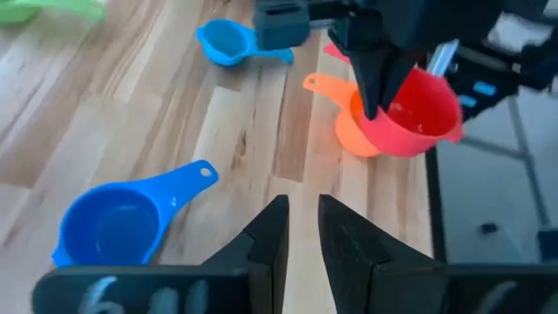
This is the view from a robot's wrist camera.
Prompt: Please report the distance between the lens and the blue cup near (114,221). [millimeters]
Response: Approx. 271 mm.

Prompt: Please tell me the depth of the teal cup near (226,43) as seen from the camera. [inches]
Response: Approx. 14.5 in.

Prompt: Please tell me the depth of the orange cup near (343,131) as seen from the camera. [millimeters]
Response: Approx. 368 mm.

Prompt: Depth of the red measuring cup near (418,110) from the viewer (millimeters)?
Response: Approx. 272 mm.

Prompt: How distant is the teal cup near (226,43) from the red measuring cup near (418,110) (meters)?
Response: Approx. 0.249 m.

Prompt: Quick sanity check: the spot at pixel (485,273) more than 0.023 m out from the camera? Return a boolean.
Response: True

